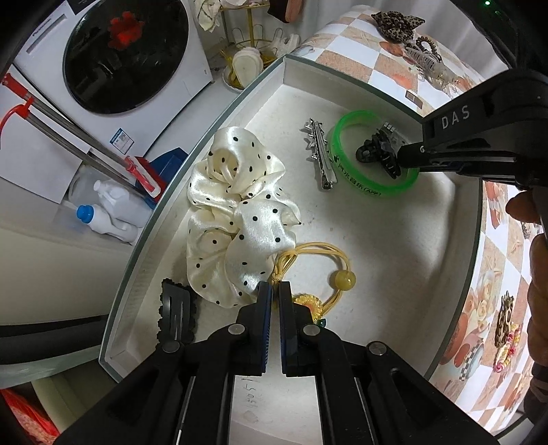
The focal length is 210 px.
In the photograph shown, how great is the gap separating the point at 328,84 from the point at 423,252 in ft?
0.528

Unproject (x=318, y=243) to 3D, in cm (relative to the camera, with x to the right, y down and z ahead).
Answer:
(2.7, 0.6, 13.4)

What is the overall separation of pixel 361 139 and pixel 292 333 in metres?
0.154

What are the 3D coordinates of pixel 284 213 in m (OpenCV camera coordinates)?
(0.004, -0.010, 0.109)

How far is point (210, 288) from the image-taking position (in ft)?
0.390

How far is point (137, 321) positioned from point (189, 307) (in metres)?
0.056

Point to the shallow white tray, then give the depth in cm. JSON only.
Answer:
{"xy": [456, 274], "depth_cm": 11.9}

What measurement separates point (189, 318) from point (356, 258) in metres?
0.120

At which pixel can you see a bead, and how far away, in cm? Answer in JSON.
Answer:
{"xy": [345, 280], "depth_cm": 12.7}

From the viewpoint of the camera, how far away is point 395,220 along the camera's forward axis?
0.463ft

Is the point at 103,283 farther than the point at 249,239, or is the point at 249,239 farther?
the point at 103,283

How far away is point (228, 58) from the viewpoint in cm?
78.9

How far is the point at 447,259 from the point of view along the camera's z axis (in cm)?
13.5

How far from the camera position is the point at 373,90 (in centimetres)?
13.0

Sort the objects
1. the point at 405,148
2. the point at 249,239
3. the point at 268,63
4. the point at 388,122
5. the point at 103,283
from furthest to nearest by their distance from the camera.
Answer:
the point at 268,63, the point at 103,283, the point at 388,122, the point at 405,148, the point at 249,239

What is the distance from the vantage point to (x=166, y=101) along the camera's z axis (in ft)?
2.148

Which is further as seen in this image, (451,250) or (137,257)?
(451,250)

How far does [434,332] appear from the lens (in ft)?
0.364

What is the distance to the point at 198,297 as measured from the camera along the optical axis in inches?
5.18
